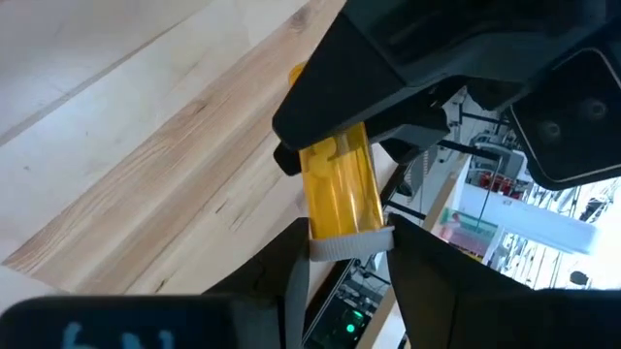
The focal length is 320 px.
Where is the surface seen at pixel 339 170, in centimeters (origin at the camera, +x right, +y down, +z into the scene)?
(0.7, -0.2, 9.3)

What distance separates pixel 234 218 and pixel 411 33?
254 millimetres

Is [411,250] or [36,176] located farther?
[36,176]

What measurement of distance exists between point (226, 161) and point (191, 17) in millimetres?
113

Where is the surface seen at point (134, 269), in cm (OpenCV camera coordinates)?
(-13.1, 6.8, 22.5)

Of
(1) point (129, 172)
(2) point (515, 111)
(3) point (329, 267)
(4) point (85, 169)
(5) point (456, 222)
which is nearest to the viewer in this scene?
(2) point (515, 111)

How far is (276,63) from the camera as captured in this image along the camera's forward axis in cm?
27.7

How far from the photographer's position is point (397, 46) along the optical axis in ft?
0.277

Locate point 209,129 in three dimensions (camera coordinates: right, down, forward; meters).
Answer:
(-0.081, -0.035, 0.240)

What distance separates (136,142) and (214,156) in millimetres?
67

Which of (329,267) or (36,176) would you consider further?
(329,267)

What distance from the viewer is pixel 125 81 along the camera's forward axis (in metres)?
0.178

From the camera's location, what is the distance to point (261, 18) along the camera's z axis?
24.6 centimetres

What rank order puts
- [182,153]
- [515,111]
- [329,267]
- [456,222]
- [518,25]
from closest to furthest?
[518,25] < [515,111] < [182,153] < [456,222] < [329,267]

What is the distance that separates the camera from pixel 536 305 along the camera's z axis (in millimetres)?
44

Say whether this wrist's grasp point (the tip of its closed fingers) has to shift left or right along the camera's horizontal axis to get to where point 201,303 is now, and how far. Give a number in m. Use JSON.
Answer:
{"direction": "left", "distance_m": 0.023}

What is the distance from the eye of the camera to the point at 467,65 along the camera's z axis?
8.6 centimetres

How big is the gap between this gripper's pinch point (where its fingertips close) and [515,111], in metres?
0.100

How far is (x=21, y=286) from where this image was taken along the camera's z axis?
0.554ft

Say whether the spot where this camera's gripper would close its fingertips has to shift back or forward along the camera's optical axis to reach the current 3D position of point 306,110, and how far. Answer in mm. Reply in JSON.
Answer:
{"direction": "back", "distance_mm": 20}

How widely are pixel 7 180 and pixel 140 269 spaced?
0.107 meters

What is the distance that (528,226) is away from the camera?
111.57 inches

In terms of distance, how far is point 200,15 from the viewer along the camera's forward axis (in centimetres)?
20.2

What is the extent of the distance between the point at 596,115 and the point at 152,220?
25.4cm

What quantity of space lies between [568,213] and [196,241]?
135.18 inches

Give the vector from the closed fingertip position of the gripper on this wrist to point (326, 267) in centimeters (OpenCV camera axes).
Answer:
(0.9, 13.4, 41.4)

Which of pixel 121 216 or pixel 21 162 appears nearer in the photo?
pixel 21 162
